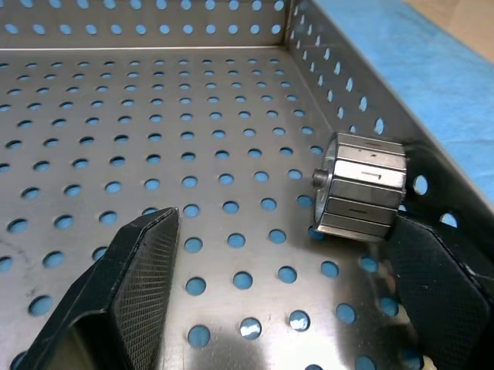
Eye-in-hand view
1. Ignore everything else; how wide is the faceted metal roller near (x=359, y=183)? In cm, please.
2.8cm, roughly.
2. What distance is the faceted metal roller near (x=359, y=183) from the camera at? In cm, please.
Estimated at 9.3cm.
